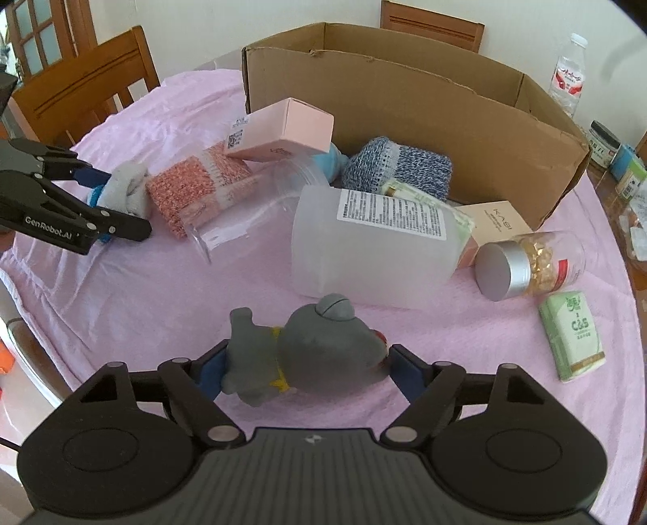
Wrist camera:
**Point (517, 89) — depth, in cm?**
27.4 centimeters.

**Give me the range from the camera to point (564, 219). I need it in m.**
0.242 meters.

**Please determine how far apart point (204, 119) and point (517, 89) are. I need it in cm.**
41.6 centimeters.

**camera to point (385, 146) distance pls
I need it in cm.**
19.8 centimeters.

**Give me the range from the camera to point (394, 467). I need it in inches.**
1.8 inches.

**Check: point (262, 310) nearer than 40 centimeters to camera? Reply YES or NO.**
YES.

